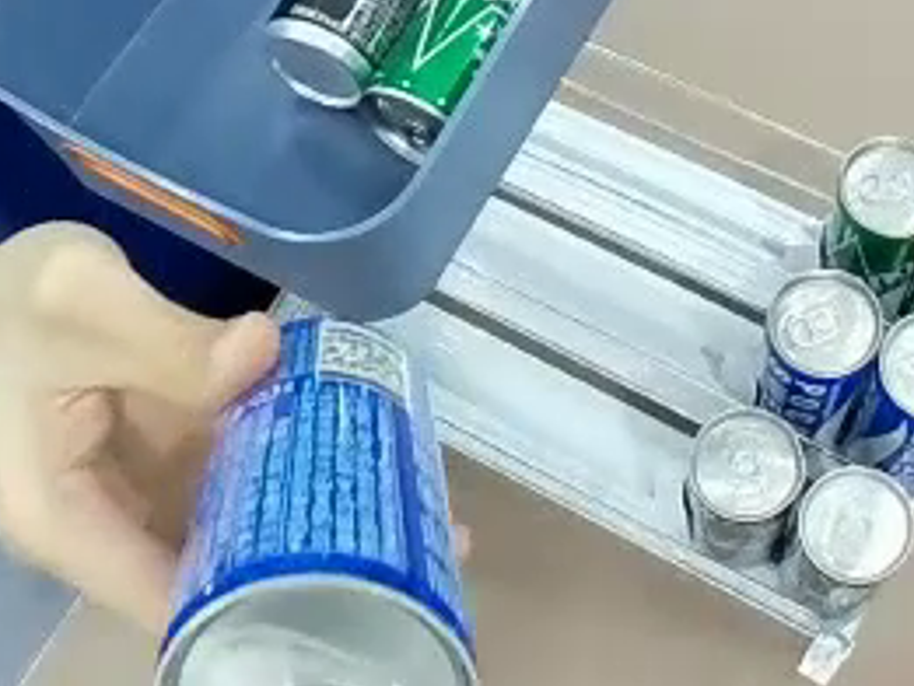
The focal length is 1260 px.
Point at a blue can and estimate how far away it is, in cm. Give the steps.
Location: (821, 330)
Edge pixels: (764, 325), (868, 376)
Apparent size = sqrt((868 - 764)**2 + (376 - 325)**2) = 116 px
Physical size ~ 5.2 cm
Distance = focal length * physical size / apparent size = 1260 * 5.2 / 116 = 56.5 cm
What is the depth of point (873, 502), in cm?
51.8
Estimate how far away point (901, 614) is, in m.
0.614
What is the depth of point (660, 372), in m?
0.681
